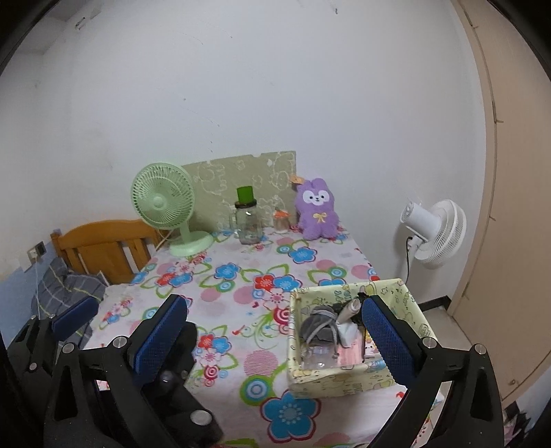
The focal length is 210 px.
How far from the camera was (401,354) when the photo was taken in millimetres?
63

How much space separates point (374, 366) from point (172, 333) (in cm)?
21.1

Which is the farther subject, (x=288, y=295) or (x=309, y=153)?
(x=309, y=153)

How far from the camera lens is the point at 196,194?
2.533ft

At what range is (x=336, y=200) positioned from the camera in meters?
0.788

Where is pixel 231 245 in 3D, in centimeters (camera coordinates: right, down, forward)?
(-14.4, 3.0, 71.1)

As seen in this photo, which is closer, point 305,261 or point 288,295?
point 288,295

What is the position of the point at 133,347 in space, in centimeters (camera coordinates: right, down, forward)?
(-5.4, 4.3, 6.0)

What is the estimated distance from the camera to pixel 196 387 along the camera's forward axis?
261mm

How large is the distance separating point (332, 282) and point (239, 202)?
14.88 inches

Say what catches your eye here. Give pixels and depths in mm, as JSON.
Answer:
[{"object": "purple plush", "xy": [316, 209], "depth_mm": 674}, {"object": "grey drawstring pouch", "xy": [319, 326], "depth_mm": 265}]

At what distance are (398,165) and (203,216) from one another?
82.0 centimetres

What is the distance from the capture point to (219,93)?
2.015 feet

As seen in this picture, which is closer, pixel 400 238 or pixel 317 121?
pixel 317 121

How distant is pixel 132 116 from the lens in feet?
2.018

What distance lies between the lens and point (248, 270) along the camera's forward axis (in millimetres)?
564

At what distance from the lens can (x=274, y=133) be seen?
26.95 inches

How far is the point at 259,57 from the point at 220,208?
1.980ft
